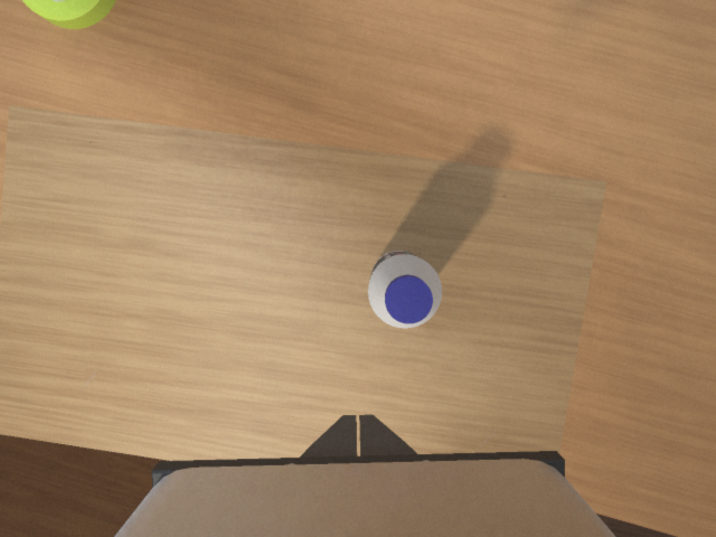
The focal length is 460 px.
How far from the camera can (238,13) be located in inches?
16.60

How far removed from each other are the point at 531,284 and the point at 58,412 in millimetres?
475

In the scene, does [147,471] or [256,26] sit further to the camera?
[147,471]

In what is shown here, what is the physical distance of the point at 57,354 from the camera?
0.453 metres

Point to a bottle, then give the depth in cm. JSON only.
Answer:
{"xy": [404, 290], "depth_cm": 28.9}

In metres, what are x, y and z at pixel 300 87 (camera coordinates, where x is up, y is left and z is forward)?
(0.166, 0.053, 0.424)

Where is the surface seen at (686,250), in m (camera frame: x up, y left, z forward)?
(0.017, -0.297, 0.418)

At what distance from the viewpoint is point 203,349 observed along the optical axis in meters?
0.446

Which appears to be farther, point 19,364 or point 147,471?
point 147,471

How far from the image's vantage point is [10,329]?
453 mm

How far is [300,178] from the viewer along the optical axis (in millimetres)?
429

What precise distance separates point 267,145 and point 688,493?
20.12 inches

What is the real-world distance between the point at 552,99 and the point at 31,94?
0.482 metres

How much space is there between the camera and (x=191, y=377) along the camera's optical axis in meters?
0.448

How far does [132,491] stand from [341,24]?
0.817m

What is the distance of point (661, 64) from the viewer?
1.337 feet

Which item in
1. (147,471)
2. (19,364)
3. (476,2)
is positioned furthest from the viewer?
(147,471)

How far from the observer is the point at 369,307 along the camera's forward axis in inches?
17.13
